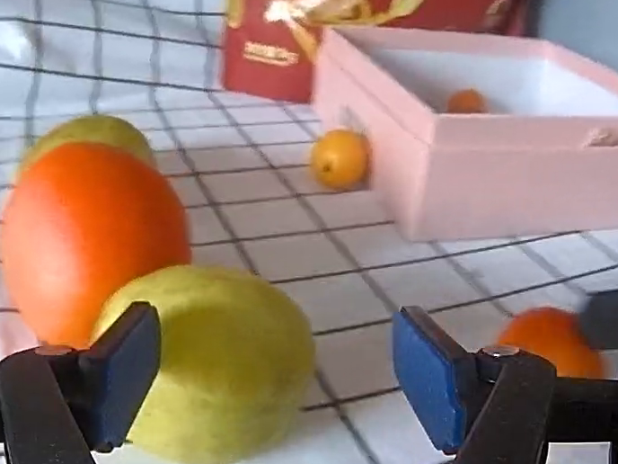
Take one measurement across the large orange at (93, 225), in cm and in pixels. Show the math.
Actual size ≈ 6.9 cm
Endpoints: (9, 296), (158, 172)
Apparent size = √((158 − 9)² + (296 − 172)²) = 194 px
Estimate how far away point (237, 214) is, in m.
0.35
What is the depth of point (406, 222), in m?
0.34
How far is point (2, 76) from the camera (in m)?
0.45
